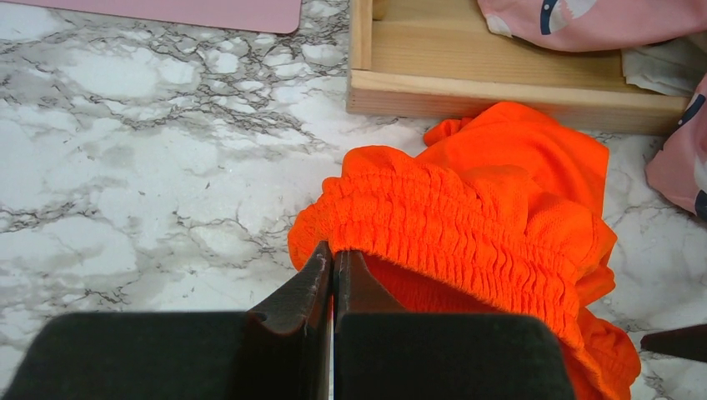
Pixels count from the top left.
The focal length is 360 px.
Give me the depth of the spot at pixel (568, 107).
31 centimeters
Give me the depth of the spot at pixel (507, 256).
17 centimeters
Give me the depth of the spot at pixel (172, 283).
30 centimeters
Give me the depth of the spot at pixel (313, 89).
34 centimeters
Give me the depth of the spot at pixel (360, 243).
14 centimeters
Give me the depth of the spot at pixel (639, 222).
35 centimeters
